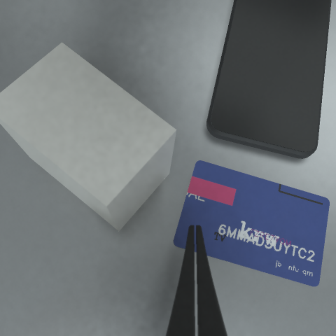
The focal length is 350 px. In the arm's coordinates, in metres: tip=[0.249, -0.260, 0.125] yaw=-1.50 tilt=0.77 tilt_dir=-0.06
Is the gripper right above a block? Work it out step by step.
Block: at (87, 133)
Going straight down, the gripper lands at: (187, 240)
Gap right in the image ≈ -0.049 m
Gap up in the image ≈ 0.037 m
Image right, in the arm's axes = (cos(yaw), sin(yaw)) = (cos(-1.50), sin(-1.50)) = (0.071, -0.997)
Image up, in the arm's axes = (-sin(yaw), cos(yaw)) = (0.997, 0.071)
Move = gap right * image right + gap up * image up = -0.049 * (0.071, -0.997) + 0.037 * (0.997, 0.071) = (0.033, 0.051) m
New position = tip + move = (0.249, -0.260) + (0.033, 0.051) = (0.282, -0.209) m
Distance to move = sqrt(0.033^2 + 0.051^2) = 0.061 m
Lined up (within 0.02 m)? 0.061 >= 0.02, so no
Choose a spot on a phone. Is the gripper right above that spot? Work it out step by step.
Phone: at (272, 76)
Going straight down, the gripper lands at: (187, 240)
Gap right in the image ≈ 0.057 m
Gap up in the image ≈ 0.106 m
Image right, in the arm's axes = (cos(yaw), sin(yaw)) = (cos(-1.50), sin(-1.50)) = (0.071, -0.997)
Image up, in the arm's axes = (-sin(yaw), cos(yaw)) = (0.997, 0.071)
Move = gap right * image right + gap up * image up = 0.057 * (0.071, -0.997) + 0.106 * (0.997, 0.071) = (0.110, -0.049) m
New position = tip + move = (0.249, -0.260) + (0.110, -0.049) = (0.359, -0.309) m
Distance to move = sqrt(0.110^2 + (-0.049)^2) = 0.120 m
Lined up (within 0.02 m)? 0.120 >= 0.02, so no
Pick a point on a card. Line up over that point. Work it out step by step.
Card: at (255, 223)
Going straight down, the gripper lands at: (187, 240)
Gap right in the image ≈ 0.040 m
Gap up in the image ≈ 0.010 m
Image right, in the arm's axes = (cos(yaw), sin(yaw)) = (cos(-1.50), sin(-1.50)) = (0.071, -0.997)
Image up, in the arm's axes = (-sin(yaw), cos(yaw)) = (0.997, 0.071)
Move = gap right * image right + gap up * image up = 0.040 * (0.071, -0.997) + 0.010 * (0.997, 0.071) = (0.013, -0.039) m
New position = tip + move = (0.249, -0.260) + (0.013, -0.039) = (0.262, -0.299) m
Distance to move = sqrt(0.013^2 + (-0.039)^2) = 0.041 m
Lined up already (within 0.02 m)? 0.041 >= 0.02, so no
